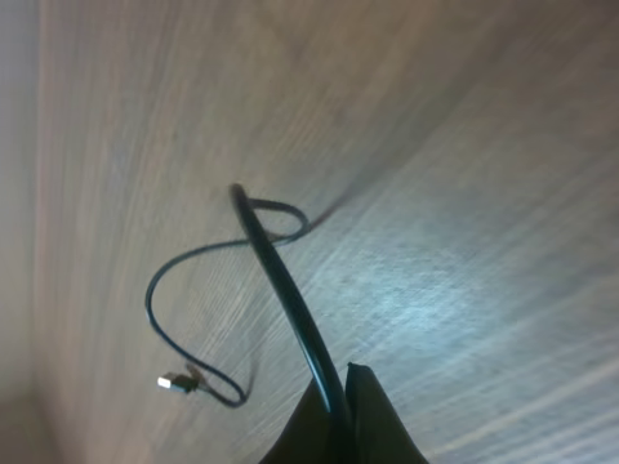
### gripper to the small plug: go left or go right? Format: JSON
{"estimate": "left"}

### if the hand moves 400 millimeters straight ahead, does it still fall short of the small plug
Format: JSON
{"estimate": false}

